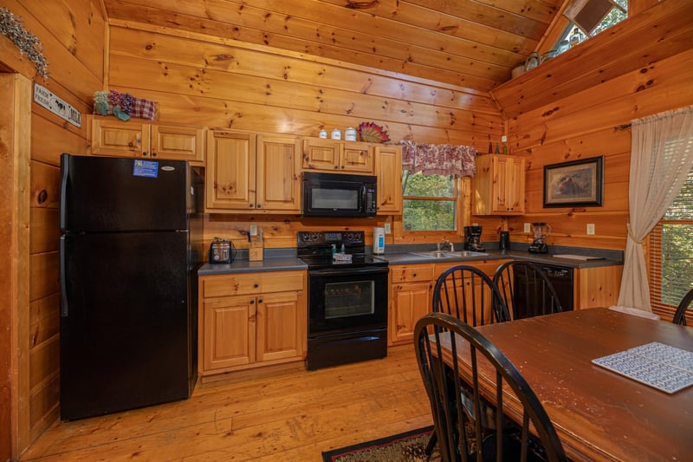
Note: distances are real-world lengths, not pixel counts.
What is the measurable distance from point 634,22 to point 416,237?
2614 mm

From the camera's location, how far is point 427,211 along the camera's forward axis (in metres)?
3.69

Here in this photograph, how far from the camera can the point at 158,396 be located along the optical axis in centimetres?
203

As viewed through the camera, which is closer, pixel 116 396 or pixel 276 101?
pixel 116 396

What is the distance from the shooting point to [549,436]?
1.76ft

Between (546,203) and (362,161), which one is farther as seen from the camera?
(546,203)

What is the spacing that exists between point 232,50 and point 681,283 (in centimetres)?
442

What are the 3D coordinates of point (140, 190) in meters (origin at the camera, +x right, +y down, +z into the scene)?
(-1.35, -0.27, 1.97)

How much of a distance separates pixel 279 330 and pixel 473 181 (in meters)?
2.97

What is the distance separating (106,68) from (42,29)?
0.86m

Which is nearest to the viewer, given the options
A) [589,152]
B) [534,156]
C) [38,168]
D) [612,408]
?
[612,408]

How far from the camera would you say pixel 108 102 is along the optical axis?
226cm

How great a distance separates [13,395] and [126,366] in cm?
49

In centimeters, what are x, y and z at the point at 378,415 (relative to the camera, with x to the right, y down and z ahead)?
(21, 120, 194)

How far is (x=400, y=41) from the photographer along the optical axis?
3.14 metres

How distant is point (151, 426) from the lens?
1.85m

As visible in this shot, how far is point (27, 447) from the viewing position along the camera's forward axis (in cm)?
164

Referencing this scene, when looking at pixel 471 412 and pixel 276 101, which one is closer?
pixel 471 412

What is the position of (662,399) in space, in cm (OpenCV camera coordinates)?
(86, 46, 82)

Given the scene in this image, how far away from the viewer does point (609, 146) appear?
2.95m

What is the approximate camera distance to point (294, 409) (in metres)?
2.01

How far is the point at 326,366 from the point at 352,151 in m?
1.97

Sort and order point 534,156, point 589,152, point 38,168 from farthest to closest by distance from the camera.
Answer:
point 534,156 > point 589,152 > point 38,168
